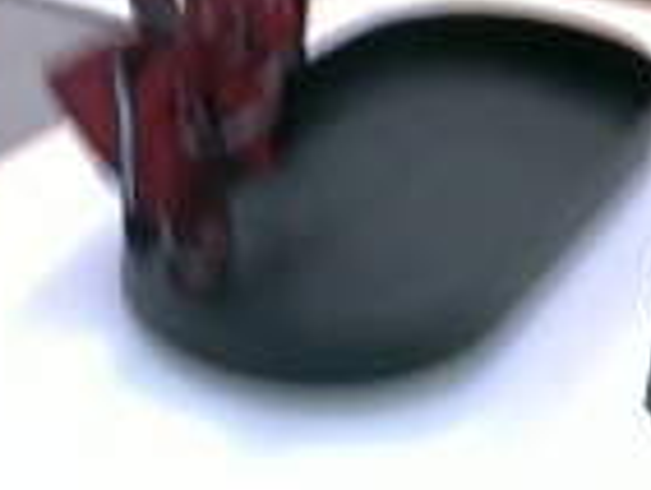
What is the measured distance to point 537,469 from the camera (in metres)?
0.314

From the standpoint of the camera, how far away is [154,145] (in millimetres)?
318

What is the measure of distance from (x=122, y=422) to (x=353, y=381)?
0.076 m

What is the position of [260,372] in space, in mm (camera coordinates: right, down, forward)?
(-22, 41, 331)

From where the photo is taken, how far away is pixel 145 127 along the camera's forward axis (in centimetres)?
31.3

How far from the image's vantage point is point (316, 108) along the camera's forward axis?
0.503 metres

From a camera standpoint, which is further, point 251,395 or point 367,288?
point 367,288

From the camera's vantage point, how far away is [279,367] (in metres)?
0.328

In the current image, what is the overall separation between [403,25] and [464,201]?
0.136 metres

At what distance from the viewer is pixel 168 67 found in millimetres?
316

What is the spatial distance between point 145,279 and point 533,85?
271 mm

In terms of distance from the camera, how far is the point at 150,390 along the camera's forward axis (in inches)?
13.14

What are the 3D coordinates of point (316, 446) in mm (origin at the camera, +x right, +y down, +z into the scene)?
(-4, 62, 317)

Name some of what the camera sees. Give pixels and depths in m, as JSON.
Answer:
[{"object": "bow", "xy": [196, 62], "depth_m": 0.325}, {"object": "tray", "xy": [450, 187], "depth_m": 0.450}]

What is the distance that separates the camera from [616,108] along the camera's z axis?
500mm

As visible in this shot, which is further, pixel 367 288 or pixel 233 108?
pixel 367 288

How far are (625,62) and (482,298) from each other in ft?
0.707
